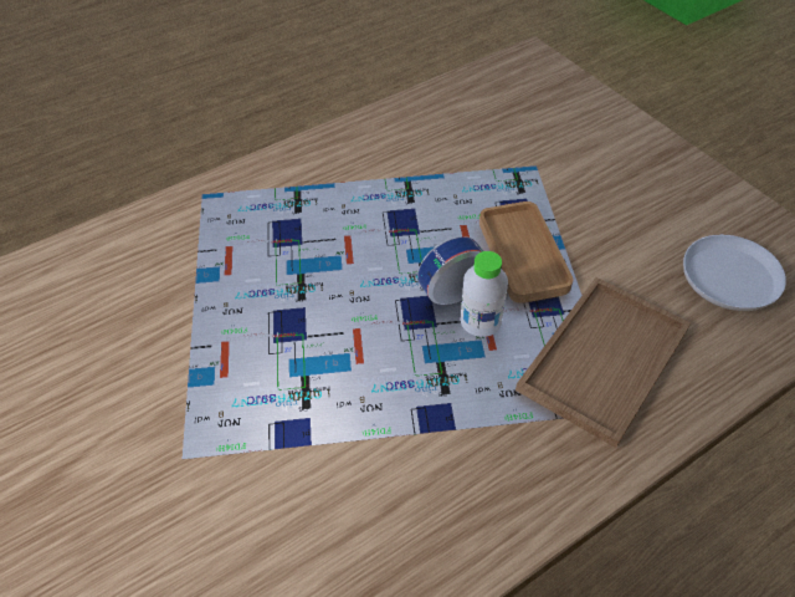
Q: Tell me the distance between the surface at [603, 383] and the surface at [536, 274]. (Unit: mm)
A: ~172 millimeters
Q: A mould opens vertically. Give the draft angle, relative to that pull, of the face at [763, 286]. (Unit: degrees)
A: ~90 deg
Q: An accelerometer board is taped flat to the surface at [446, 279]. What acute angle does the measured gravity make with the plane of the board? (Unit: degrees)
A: ~1 deg
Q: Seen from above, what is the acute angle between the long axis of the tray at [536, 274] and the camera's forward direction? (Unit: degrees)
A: ~12 deg
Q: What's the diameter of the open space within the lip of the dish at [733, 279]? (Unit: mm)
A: ~119 millimeters
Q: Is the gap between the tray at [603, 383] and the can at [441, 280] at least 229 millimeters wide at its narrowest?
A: nope
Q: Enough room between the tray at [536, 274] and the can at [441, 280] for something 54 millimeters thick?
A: nope
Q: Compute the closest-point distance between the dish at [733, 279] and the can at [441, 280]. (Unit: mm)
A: ~246 millimeters
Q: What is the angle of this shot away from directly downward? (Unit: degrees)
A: ~39 deg
